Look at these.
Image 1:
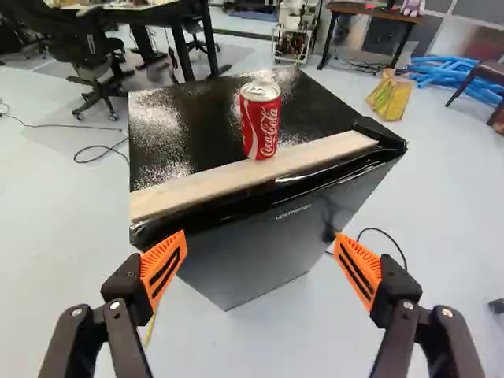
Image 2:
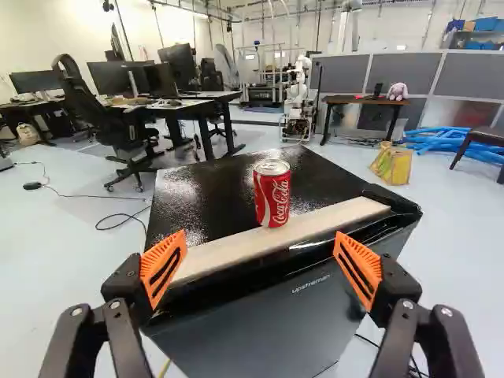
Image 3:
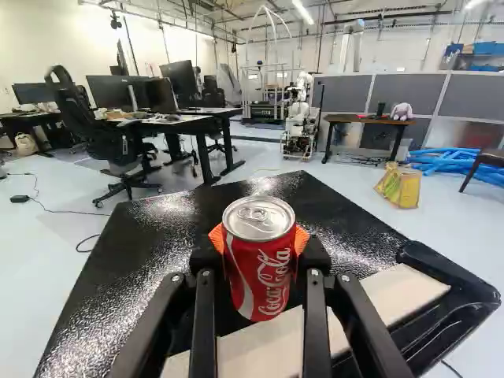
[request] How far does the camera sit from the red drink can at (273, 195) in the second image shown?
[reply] 27.7 centimeters
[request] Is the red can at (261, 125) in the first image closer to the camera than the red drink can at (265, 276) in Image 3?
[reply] no
